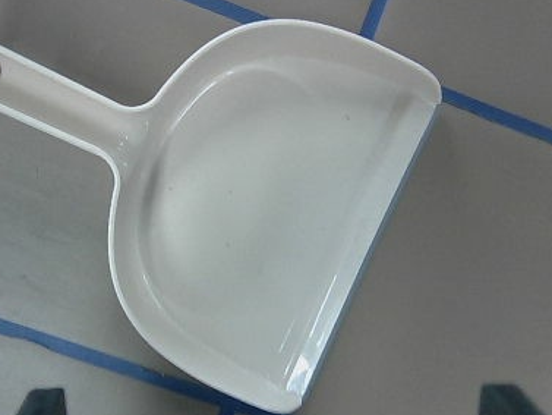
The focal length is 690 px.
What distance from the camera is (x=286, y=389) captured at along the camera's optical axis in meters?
0.441

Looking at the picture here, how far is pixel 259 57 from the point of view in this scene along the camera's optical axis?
1.434 feet

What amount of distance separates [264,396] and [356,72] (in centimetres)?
21.4

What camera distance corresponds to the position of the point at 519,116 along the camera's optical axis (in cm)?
46.3

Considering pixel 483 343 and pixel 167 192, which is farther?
pixel 483 343

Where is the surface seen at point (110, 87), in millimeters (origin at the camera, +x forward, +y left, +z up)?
(423, 103, 75)

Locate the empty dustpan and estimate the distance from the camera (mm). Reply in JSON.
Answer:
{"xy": [270, 228], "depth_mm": 437}

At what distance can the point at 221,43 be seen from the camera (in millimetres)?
421

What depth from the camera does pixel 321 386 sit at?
1.472 ft

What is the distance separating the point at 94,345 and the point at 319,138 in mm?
195

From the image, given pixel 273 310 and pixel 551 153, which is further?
pixel 551 153

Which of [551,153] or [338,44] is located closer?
[338,44]

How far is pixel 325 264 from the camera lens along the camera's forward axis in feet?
1.454

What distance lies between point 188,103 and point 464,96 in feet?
0.590

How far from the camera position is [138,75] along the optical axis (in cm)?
42.6

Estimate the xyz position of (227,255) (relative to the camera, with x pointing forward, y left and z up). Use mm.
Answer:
(433, 31, -31)

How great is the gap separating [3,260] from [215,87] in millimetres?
172

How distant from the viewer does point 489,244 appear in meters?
0.462
